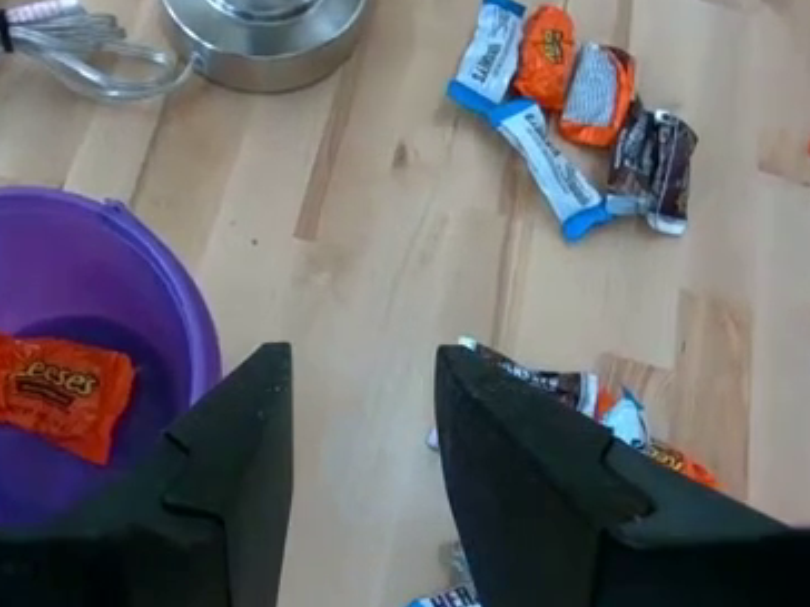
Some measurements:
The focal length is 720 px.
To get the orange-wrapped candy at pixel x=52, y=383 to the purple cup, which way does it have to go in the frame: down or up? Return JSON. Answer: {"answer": "up"}
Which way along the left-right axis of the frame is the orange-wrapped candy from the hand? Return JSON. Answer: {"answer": "left"}
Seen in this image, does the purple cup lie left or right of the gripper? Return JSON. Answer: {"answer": "left"}
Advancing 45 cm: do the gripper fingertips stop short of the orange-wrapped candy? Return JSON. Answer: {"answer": false}
